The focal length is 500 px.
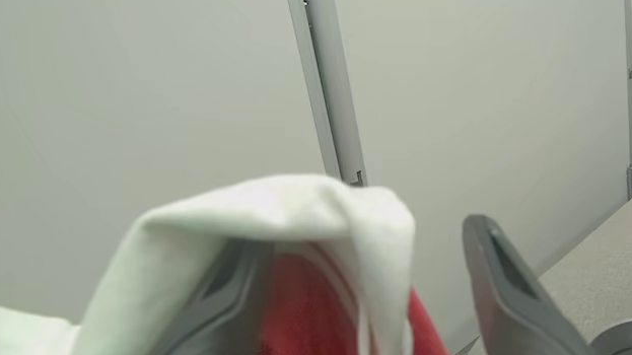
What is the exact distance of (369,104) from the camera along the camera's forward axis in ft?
2.43

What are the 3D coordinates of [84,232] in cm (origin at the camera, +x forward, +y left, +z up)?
(53.0, 23.1, -5.6)

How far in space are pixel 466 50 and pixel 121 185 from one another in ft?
1.98

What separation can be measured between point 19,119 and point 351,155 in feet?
1.32

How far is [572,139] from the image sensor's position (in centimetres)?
106.9

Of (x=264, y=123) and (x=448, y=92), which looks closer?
(x=264, y=123)

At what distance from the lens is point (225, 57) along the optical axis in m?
0.61

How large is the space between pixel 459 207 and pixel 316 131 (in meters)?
0.34

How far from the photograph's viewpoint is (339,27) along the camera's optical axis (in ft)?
2.29

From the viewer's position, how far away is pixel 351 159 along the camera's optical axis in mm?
731

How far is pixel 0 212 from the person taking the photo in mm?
487

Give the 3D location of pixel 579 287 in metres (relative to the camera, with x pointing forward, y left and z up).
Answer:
(0.566, -0.323, -0.135)

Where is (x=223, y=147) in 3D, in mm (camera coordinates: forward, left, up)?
(613, 107, 35)

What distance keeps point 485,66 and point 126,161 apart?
641mm

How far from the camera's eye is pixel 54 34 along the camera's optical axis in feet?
1.66

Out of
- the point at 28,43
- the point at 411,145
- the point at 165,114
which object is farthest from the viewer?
the point at 411,145

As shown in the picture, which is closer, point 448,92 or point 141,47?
point 141,47

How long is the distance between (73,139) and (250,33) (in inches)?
9.18

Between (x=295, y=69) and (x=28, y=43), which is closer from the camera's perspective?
(x=28, y=43)

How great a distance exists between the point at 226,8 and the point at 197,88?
0.10 metres

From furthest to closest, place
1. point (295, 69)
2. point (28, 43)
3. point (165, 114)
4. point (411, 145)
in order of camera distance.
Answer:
point (411, 145)
point (295, 69)
point (165, 114)
point (28, 43)

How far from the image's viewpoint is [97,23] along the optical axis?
52.6 centimetres

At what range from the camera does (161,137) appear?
57.0 cm
